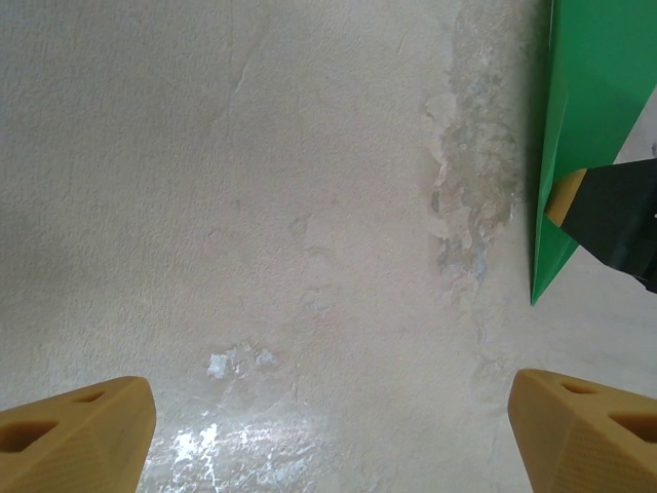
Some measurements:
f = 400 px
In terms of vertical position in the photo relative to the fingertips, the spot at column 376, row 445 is further down.
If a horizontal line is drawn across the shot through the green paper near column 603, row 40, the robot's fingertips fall below it.
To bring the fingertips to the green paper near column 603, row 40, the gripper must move 17cm to the right, 8cm up and 21cm forward.
